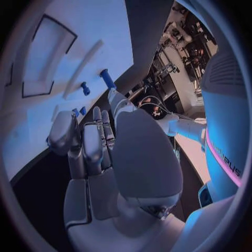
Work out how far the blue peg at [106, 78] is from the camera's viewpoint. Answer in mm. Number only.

134

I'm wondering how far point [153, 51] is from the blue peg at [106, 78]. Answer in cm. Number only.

23.2

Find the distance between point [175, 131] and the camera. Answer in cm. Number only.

40.7

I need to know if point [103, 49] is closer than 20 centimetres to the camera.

Yes

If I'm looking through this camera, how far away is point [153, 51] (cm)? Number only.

21.1

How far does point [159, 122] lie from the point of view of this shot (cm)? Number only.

42.1

